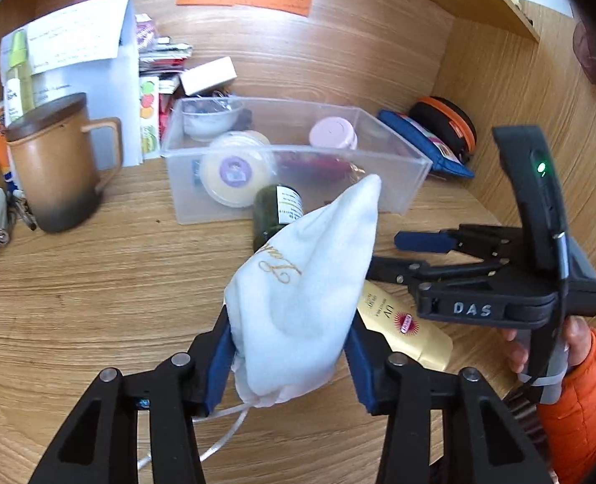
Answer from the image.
Q1. Find the distance between point (494, 144) and the camera. Report lengths in inches. A rough figure will do. Format: JSON
A1. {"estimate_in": 13}

Q2. Find the distance between point (198, 116) and the camera. Report lengths in inches. A rough figure will do. Format: JSON
A2. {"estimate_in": 11}

Q3. Find the distance between point (323, 76) and the camera. Report lengths in inches. A rough figure will do. Format: JSON
A3. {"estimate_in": 15}

Q4. Find the distance between point (336, 123) and the camera. Report lengths in inches. A rough figure will do. Format: JSON
A4. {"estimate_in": 12}

